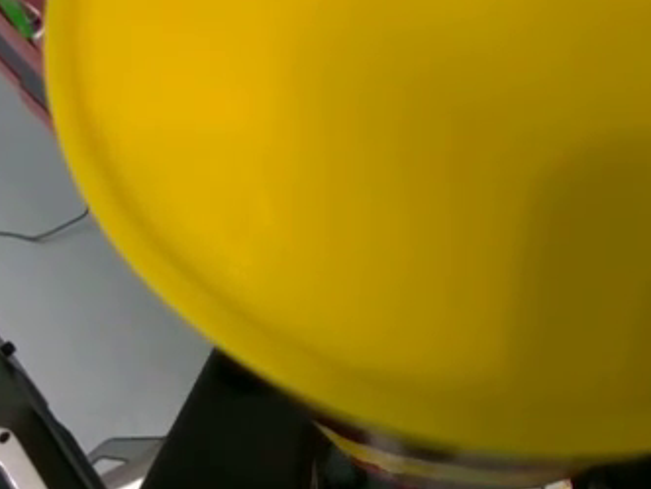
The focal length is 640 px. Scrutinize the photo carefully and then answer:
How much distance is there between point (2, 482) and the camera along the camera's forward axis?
1.373 ft

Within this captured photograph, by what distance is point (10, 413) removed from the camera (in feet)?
1.471

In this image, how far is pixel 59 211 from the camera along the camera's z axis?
1.501 meters

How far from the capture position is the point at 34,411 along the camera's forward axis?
451 mm

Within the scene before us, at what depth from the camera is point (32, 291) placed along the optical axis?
4.667ft

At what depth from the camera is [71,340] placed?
1359mm
